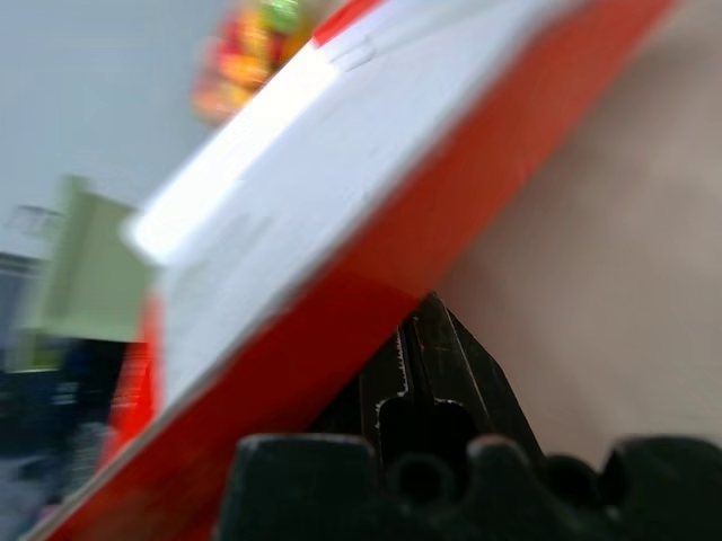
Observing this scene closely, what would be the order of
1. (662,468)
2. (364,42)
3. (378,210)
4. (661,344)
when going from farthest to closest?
(364,42), (661,344), (378,210), (662,468)

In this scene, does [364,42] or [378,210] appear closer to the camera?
[378,210]

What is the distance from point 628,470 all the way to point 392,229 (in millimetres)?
45

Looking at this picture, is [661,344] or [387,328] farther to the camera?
[661,344]

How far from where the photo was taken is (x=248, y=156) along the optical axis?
214 millimetres

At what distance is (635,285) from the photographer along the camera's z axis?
10.1cm

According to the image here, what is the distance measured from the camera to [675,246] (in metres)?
0.097

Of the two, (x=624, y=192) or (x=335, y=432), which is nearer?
(x=335, y=432)

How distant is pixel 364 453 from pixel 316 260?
28 mm

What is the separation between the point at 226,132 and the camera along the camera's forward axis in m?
0.213

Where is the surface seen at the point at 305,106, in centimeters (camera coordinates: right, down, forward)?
(-2.4, -7.5, 20.6)

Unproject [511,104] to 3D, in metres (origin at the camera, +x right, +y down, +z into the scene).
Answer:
(0.027, -0.029, 0.078)

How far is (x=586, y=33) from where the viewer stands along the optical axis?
8.1cm

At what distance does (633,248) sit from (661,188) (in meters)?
0.015

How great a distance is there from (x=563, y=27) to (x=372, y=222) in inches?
1.97

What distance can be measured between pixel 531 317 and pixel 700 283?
37mm

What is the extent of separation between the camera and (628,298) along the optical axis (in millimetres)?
102

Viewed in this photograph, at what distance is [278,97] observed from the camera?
0.680 feet

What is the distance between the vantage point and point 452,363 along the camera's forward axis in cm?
6.9

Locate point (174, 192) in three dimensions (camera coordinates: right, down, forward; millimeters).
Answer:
(-90, -38, 220)

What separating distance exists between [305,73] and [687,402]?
185 mm

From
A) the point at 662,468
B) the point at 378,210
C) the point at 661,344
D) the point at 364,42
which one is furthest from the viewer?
the point at 364,42

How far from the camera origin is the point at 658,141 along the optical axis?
10.5 centimetres
